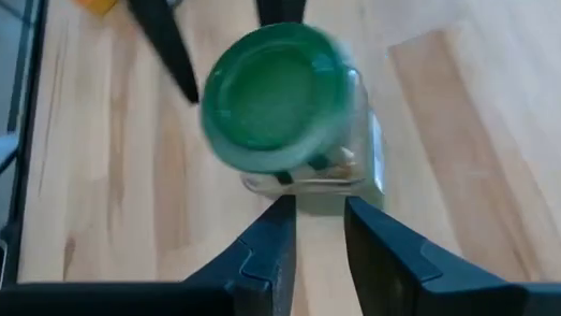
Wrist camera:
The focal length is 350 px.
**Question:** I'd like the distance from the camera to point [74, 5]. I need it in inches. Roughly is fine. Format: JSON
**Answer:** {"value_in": 14}

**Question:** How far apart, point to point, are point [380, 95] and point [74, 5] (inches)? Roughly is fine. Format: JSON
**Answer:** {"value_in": 14}

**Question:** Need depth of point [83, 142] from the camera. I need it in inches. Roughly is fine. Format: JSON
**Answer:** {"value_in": 12}

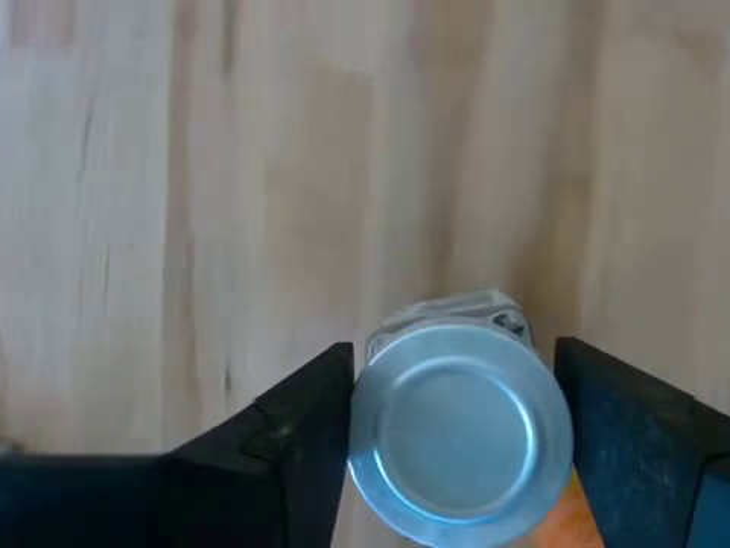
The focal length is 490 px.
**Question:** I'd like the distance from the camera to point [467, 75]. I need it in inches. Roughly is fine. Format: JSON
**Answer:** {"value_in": 8}

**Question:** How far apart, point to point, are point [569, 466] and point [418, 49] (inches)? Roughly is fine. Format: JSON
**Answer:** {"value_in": 7}

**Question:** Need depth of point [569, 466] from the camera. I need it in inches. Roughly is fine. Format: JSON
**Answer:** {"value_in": 4}

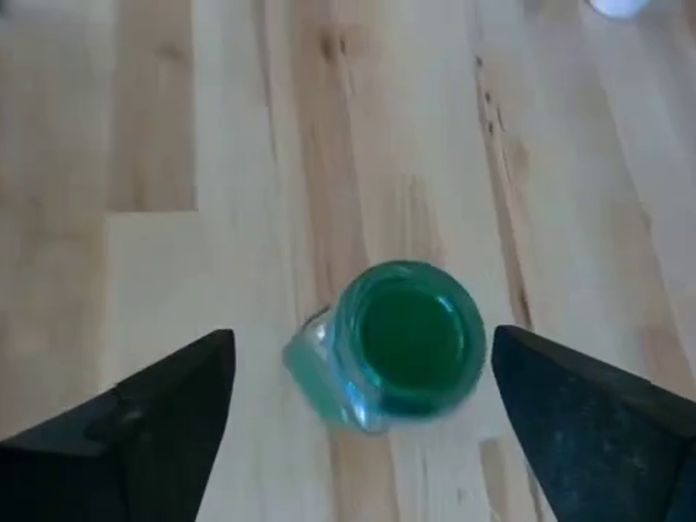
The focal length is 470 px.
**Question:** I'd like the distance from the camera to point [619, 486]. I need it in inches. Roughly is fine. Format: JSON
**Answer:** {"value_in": 3}

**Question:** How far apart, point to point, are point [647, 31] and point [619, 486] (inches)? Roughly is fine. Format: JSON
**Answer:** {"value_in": 15}

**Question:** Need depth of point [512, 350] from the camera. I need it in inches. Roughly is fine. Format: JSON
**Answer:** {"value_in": 4}

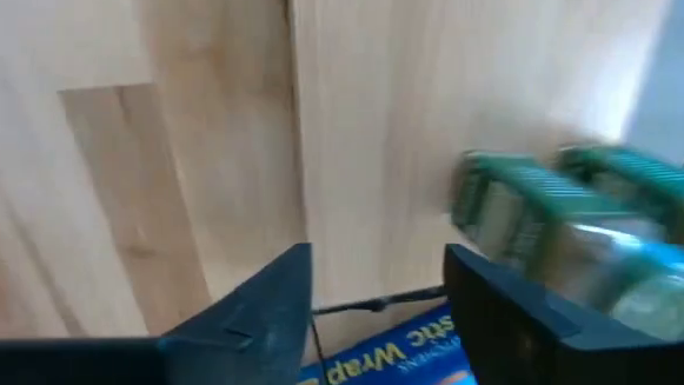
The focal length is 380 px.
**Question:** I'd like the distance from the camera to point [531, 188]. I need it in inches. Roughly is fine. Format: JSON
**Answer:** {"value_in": 6}

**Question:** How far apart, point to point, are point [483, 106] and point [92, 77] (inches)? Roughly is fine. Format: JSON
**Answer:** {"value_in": 8}

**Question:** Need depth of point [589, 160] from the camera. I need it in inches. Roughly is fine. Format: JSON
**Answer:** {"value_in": 8}

